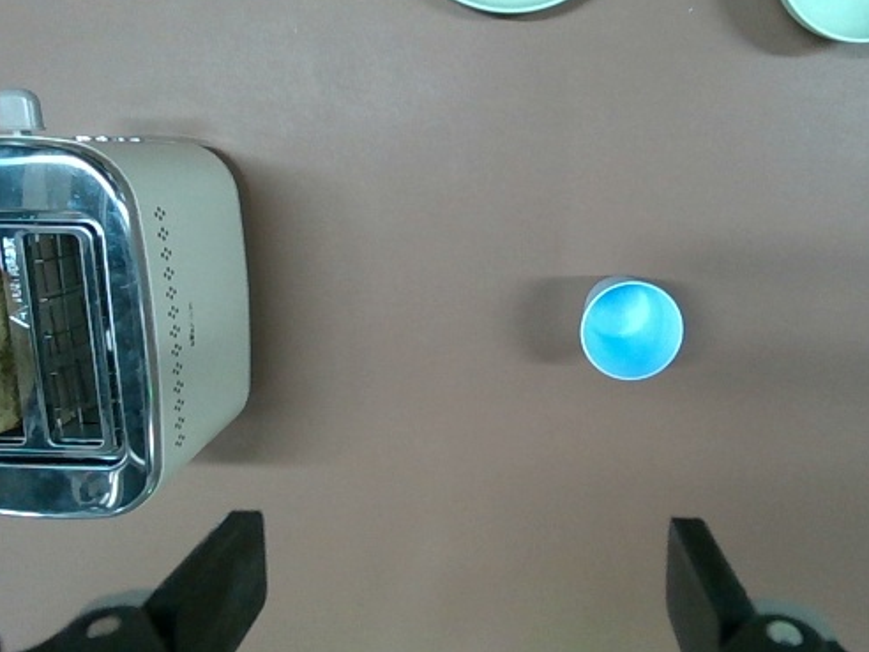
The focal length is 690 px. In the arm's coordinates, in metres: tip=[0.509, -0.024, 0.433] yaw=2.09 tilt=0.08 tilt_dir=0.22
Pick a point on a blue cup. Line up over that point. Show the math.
Blue cup: at (633, 327)
Going straight down, the gripper lands at: (511, 283)
Gap right in the image ≈ 0.105 m
Gap up in the image ≈ -0.039 m
Image right, in the arm's axes = (cos(yaw), sin(yaw)) = (cos(2.09), sin(2.09)) = (-0.496, 0.868)
Image up, in the arm's axes = (-sin(yaw), cos(yaw)) = (-0.868, -0.496)
Move = gap right × image right + gap up × image up = 0.105 × (-0.496, 0.868) + (-0.039) × (-0.868, -0.496) = (-0.018, 0.110) m
New position = tip + move = (0.509, -0.024) + (-0.018, 0.110) = (0.491, 0.086) m
Distance to move = √((-0.018)² + 0.110²) = 0.111 m
Lined up to begin with (within 0.02 m)? 0.111 ≥ 0.02, so no
